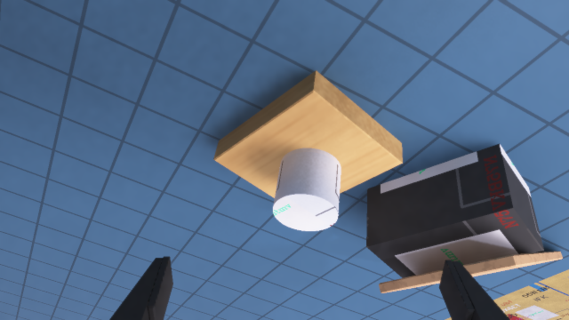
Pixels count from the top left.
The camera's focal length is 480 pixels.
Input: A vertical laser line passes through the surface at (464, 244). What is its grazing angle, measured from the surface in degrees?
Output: 90°
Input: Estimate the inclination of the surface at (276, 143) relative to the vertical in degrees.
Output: 90°
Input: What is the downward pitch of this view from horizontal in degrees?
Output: 39°
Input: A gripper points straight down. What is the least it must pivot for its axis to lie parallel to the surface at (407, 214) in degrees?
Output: 0°
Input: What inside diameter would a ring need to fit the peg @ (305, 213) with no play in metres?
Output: 0.026 m
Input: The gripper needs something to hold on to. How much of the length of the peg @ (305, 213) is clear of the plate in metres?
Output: 0.023 m
